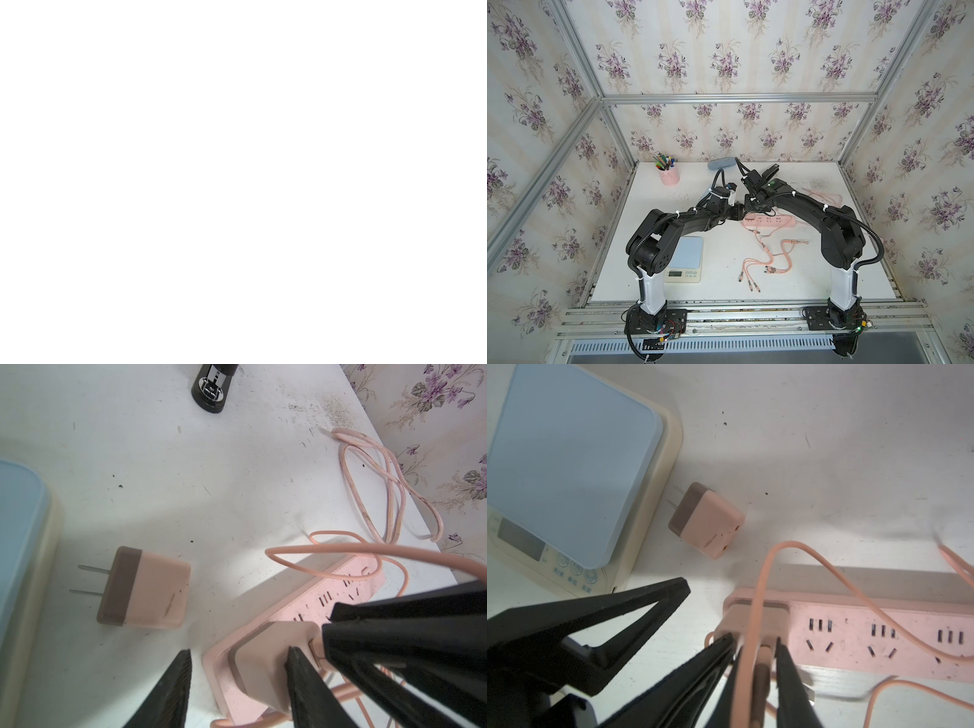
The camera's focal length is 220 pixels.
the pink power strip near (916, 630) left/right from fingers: right 10.3 cm
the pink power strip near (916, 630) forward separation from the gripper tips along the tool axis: 4.1 cm
